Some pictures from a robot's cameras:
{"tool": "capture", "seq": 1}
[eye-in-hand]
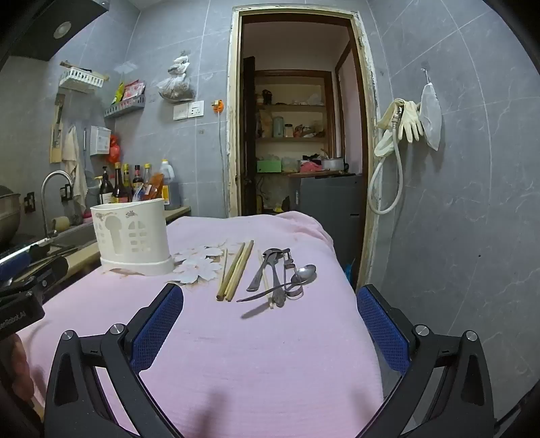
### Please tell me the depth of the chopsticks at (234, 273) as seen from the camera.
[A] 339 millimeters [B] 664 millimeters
[A] 339 millimeters

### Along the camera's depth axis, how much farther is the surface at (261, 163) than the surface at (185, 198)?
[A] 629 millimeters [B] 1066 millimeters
[B] 1066 millimeters

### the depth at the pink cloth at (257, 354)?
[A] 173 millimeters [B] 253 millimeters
[A] 173 millimeters

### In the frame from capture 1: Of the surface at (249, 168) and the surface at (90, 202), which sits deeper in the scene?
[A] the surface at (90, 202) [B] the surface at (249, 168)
[B] the surface at (249, 168)

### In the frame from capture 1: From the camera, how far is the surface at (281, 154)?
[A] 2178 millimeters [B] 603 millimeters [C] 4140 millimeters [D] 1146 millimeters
[A] 2178 millimeters

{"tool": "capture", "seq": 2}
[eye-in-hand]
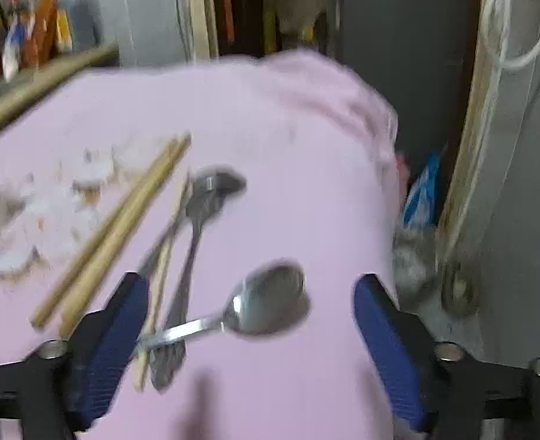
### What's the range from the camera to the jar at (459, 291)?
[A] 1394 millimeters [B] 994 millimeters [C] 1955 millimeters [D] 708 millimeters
[B] 994 millimeters

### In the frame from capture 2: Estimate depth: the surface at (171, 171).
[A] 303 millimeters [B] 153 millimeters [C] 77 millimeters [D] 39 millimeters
[A] 303 millimeters

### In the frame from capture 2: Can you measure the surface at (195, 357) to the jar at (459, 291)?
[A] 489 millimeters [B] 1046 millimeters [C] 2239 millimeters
[B] 1046 millimeters

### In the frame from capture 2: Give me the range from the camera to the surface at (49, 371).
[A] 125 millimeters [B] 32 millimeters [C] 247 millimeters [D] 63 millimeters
[D] 63 millimeters

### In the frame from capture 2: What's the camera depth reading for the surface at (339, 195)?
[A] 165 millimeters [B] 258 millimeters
[B] 258 millimeters

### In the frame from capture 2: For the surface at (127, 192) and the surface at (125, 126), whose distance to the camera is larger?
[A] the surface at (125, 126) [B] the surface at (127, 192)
[A] the surface at (125, 126)

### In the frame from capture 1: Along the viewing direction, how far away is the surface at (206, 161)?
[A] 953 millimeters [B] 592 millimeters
[A] 953 millimeters

